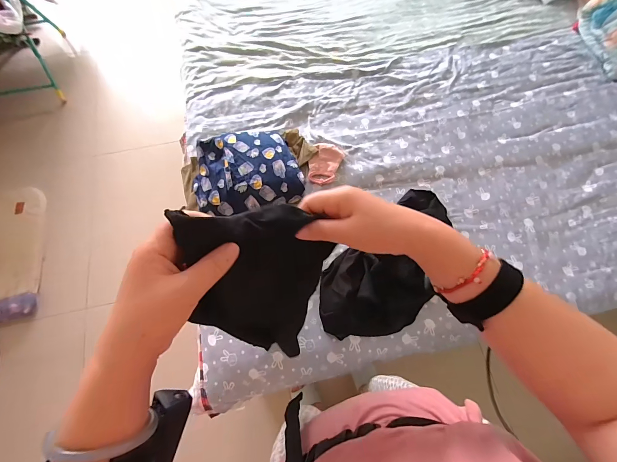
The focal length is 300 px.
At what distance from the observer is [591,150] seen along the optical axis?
1.037 metres

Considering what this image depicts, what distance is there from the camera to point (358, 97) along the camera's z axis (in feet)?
3.548

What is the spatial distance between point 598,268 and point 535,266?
0.622ft

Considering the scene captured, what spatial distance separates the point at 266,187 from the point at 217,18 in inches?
34.48

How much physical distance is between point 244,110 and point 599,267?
121.4cm

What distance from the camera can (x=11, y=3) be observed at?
1422mm

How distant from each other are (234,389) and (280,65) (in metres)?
1.090

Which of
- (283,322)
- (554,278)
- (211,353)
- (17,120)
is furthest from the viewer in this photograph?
(17,120)

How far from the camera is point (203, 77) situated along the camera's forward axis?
1098 mm

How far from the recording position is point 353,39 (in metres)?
1.205

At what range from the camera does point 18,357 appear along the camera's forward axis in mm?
1194

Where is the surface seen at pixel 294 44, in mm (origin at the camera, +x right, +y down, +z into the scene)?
(-56, -731, 1173)

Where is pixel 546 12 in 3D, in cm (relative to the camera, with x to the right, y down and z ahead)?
(100.7, -92.6, 126.8)

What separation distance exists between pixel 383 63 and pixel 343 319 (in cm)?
96.2

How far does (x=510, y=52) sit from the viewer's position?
1.168m

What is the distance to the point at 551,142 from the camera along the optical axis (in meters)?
1.035

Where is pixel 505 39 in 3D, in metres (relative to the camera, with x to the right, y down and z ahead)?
(0.786, -0.766, 1.197)

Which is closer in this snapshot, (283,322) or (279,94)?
(283,322)

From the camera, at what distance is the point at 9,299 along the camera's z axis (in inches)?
45.29

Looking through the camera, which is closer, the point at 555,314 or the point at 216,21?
the point at 555,314

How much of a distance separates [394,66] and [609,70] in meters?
0.798

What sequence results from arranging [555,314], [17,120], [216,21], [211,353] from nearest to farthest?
[555,314]
[211,353]
[216,21]
[17,120]

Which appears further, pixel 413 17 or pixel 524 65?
pixel 413 17
